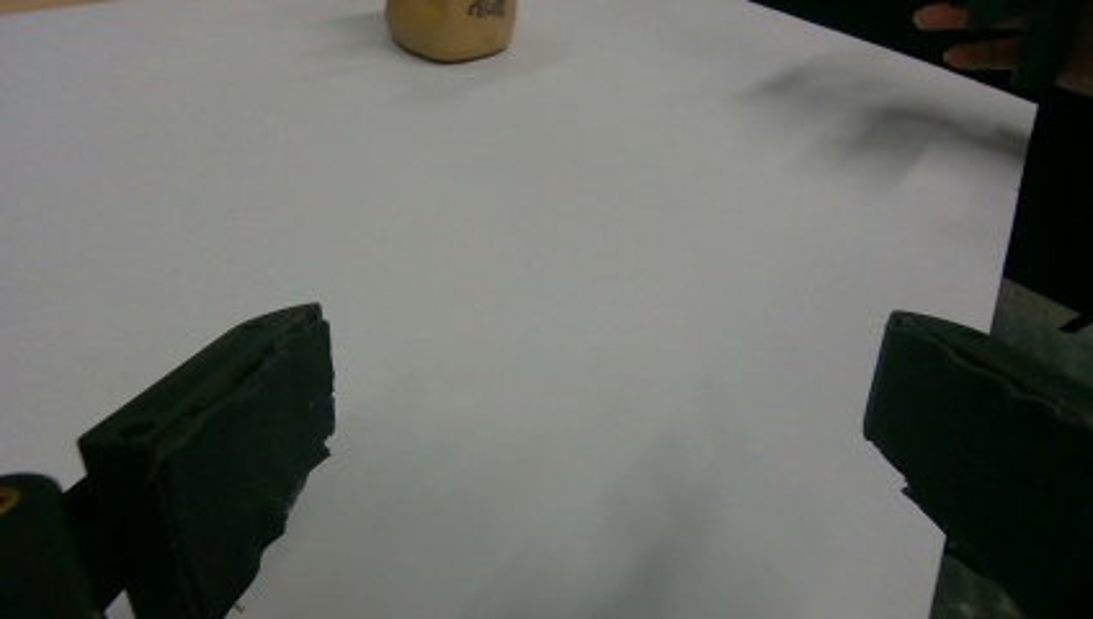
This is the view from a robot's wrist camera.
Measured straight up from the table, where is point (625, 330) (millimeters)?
approx. 0 mm
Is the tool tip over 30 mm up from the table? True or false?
true
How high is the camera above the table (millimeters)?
approx. 138 mm
